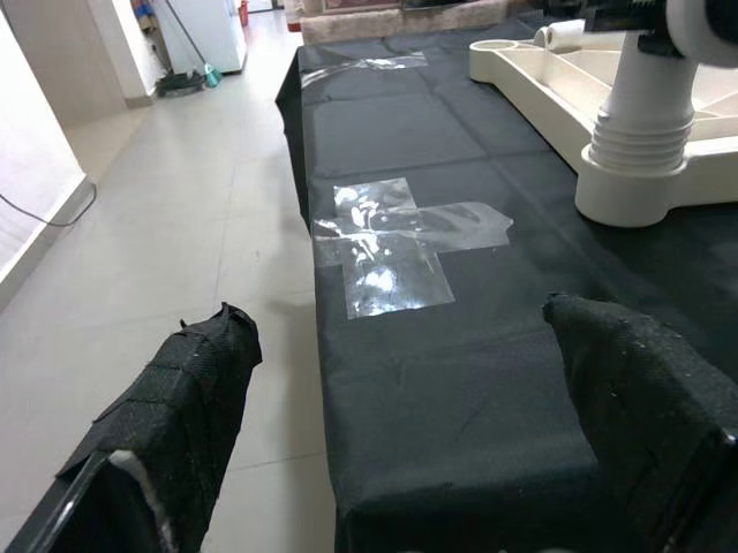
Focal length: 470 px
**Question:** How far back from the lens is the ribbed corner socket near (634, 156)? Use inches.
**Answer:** ~10 in.

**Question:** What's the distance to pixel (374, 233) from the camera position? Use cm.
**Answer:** ~30 cm.

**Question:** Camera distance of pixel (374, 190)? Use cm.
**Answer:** ~35 cm.

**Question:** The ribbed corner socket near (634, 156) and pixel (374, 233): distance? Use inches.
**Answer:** ~6 in.

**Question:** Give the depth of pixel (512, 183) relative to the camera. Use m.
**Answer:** ~0.34 m.

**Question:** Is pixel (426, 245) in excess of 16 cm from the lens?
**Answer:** Yes.

